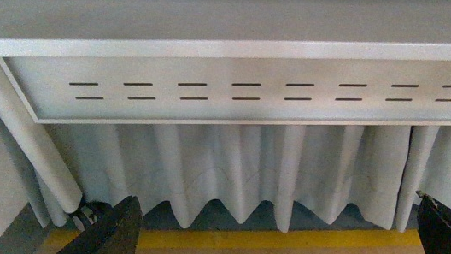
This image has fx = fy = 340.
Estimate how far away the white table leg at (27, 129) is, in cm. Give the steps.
Actual size ~ 4.2 cm
Endpoints: (14, 139), (36, 124)
Size in the image = sqrt((36 - 14)**2 + (139 - 124)**2) = 27 px
Depth = focal length * actual size / size in the image = 340 * 4.2 / 27 = 52.9 cm
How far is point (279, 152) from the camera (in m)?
0.732
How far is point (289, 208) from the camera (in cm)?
78.1
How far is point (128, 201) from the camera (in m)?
0.093
